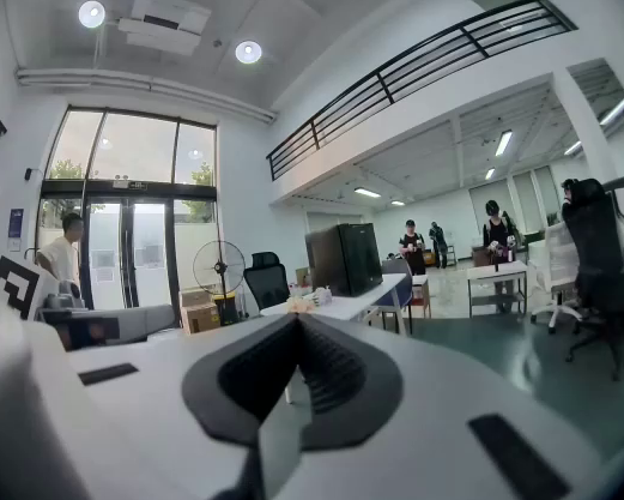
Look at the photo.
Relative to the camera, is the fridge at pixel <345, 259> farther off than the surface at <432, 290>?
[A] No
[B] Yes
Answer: [A] No
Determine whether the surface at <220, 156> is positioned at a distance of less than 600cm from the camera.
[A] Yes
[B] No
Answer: [A] Yes
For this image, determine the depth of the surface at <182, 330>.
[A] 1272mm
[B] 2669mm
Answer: [B] 2669mm
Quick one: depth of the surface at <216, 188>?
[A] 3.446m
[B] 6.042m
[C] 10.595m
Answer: [A] 3.446m
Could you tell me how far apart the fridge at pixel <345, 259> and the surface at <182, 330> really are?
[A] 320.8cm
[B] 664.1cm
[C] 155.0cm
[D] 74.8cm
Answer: [A] 320.8cm
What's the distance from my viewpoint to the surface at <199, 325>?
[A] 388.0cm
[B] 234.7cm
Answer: [B] 234.7cm
